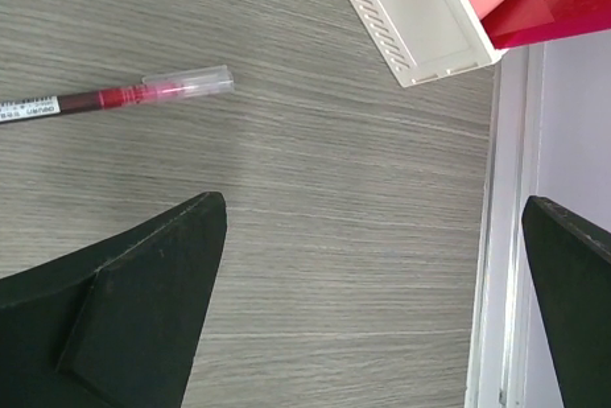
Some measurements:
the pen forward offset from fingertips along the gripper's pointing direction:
11.8 cm
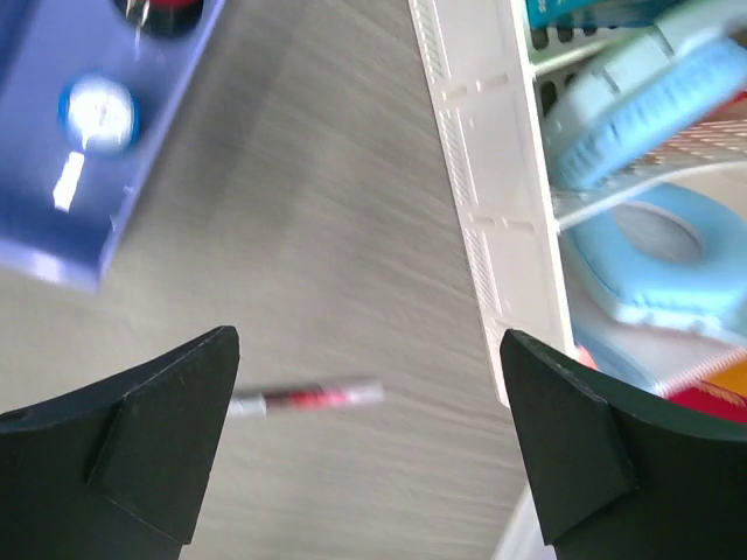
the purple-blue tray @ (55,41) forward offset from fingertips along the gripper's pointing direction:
13.9 cm
